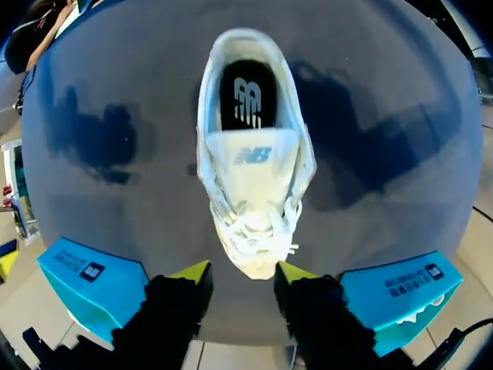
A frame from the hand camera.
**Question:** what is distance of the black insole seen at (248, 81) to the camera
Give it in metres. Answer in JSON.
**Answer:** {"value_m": 0.162}

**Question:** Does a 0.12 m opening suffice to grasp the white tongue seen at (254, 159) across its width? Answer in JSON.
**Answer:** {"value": true}

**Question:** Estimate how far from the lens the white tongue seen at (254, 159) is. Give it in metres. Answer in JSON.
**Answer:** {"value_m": 0.129}

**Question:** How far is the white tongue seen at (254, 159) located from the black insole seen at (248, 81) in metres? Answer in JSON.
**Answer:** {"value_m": 0.097}

